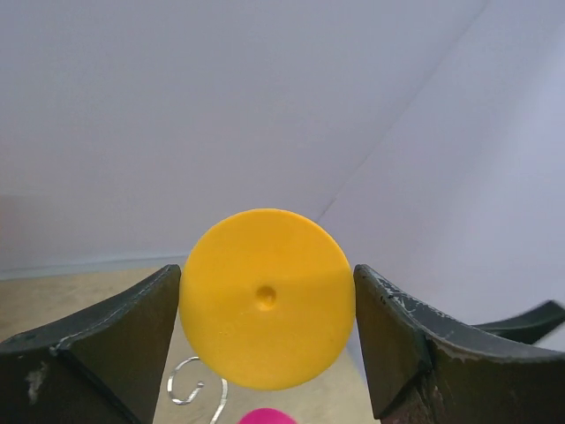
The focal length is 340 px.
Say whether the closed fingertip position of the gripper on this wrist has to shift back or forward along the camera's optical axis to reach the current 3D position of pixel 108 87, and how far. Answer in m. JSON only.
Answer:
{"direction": "forward", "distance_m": 0.328}

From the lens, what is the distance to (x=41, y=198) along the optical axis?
0.556 meters

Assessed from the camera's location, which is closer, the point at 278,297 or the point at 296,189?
the point at 278,297

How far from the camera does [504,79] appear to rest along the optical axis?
0.652m

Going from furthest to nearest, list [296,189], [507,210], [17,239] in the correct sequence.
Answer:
[296,189] > [507,210] > [17,239]

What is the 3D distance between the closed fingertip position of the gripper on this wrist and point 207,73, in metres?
0.465

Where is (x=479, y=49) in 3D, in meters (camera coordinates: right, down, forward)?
(0.390, -0.334, 0.686)

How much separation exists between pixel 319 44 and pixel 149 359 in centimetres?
58.4

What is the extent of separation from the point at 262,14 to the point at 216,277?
0.482 m

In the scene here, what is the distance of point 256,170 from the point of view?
74.2cm

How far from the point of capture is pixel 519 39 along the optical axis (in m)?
0.634

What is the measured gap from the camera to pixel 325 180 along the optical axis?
0.885 meters

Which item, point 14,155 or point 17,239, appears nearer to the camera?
point 14,155

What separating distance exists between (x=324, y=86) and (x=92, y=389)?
652mm

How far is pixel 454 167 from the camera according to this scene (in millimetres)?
722

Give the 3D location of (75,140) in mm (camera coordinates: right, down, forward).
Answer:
(-318, -111, 511)

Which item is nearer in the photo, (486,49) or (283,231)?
(283,231)

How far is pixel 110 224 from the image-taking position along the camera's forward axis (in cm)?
66.5

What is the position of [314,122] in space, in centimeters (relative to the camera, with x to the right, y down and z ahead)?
(5.8, -19.2, 71.1)

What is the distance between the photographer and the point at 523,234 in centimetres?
62.4

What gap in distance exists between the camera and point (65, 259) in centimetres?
67.5

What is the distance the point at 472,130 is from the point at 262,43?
458 mm

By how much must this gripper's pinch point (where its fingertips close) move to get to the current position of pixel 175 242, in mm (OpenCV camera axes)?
(-251, 39, 647)

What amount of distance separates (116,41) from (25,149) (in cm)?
20.8

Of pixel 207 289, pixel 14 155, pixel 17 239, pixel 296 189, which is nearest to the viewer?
pixel 207 289

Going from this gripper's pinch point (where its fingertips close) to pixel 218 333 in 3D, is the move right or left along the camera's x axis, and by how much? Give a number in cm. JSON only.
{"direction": "left", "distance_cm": 1.9}

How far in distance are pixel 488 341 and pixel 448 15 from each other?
77.2cm
